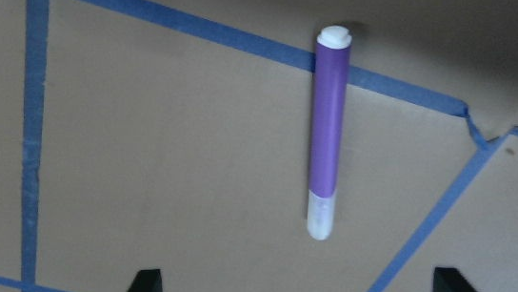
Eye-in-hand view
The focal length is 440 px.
Input: Along the approach vector, what's the offset from the TCP to the purple pen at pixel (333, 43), in cm?
Output: 4 centimetres.
Input: How far sideways must you move the gripper to be aligned with the purple pen, in cm?
Output: Right 2 centimetres.
Input: Up or down in my own frame, to aim at the purple pen?
Output: Up.
